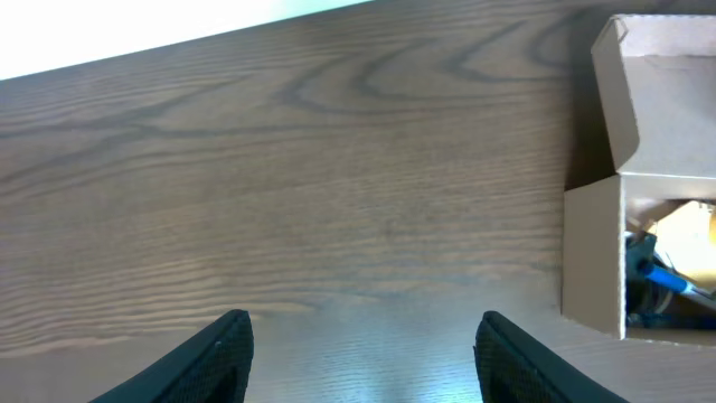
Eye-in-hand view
Q: Would a line sliding down from the top of the photo reach the lid located at (655, 49) before the blue pen located at (655, 273)?
A: yes
Q: If this photo were rotated 180 degrees, which side would the lid located at (655, 49) be on, left or right?
A: left
Q: If the robot collected items in top-down order as shown in the photo, which of the blue pen located at (655, 273) or the lid located at (655, 49) would be collected later?
A: the blue pen
Q: Which direction, left or right, do you sweep the blue pen located at (655, 273) to get it closer to the gripper, as the camera sees it?
A: left
